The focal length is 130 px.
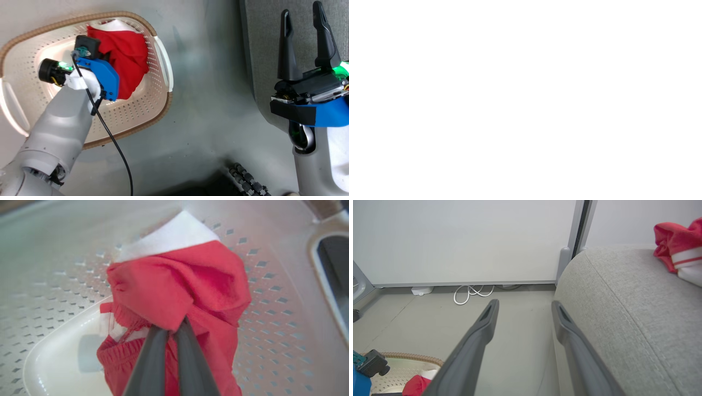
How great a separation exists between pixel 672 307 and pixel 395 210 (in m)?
0.749

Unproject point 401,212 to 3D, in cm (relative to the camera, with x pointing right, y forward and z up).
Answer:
(-43.8, 44.2, 30.2)

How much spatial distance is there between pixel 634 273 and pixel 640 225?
1.670 feet

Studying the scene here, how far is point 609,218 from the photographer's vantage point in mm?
488

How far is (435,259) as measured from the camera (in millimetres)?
564

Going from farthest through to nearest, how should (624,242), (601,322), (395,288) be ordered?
1. (395,288)
2. (624,242)
3. (601,322)

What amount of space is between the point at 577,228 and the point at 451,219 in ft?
1.532

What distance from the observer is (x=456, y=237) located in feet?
1.676

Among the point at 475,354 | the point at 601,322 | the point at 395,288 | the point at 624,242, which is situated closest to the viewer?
the point at 475,354

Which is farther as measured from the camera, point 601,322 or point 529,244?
point 529,244

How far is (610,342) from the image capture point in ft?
0.464

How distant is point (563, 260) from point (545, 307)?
0.752 feet

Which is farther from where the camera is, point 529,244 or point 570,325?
point 529,244

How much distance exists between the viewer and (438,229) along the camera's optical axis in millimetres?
490

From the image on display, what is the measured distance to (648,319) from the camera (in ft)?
0.419

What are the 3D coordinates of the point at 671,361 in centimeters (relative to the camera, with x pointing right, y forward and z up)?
(11.4, 9.7, -5.1)

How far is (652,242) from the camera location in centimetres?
54.5

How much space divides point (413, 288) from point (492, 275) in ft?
1.416

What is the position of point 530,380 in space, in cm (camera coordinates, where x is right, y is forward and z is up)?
(1.2, 39.6, -25.0)

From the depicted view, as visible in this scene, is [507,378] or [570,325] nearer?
[570,325]

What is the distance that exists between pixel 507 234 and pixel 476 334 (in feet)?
1.682

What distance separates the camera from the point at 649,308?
0.135 m

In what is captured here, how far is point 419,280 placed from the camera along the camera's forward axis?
627 millimetres
